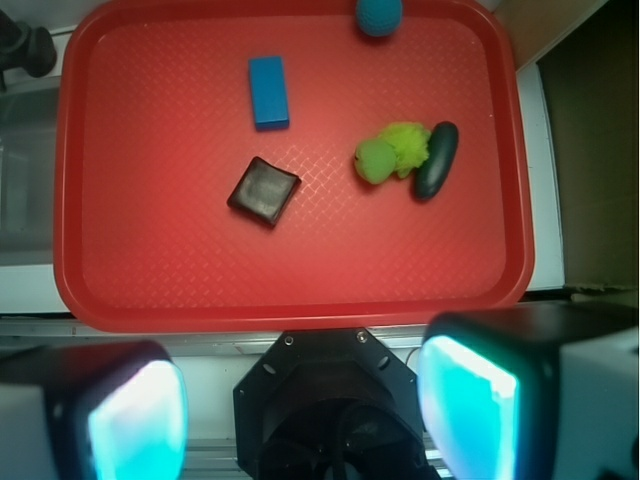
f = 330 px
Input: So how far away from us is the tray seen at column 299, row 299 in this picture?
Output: 282 millimeters or so.
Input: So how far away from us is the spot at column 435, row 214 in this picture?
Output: 289 millimeters or so.
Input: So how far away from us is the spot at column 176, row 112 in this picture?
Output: 288 millimeters or so.
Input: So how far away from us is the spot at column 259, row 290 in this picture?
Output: 282 millimeters or so.
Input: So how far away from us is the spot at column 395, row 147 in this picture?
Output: 259 millimeters or so.
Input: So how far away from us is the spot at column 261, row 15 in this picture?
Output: 294 millimeters or so.
